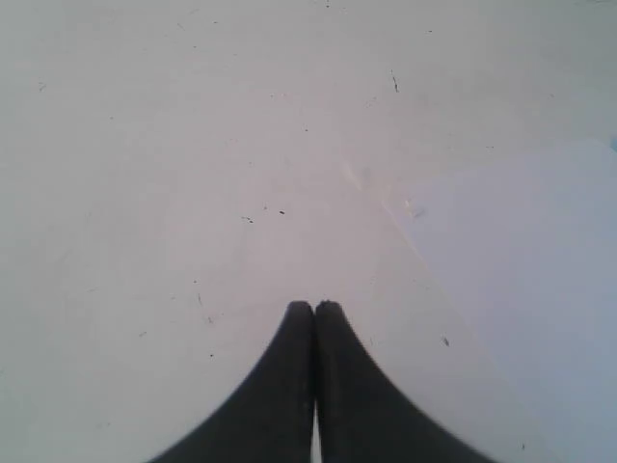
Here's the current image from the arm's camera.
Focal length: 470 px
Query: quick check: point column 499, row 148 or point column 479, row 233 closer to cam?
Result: point column 479, row 233
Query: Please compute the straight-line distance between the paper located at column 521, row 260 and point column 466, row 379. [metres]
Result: approximately 0.097 meters
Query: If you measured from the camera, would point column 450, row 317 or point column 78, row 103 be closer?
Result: point column 450, row 317
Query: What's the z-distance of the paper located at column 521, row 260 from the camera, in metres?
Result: approximately 0.308 meters
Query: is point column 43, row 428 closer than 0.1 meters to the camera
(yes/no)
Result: no
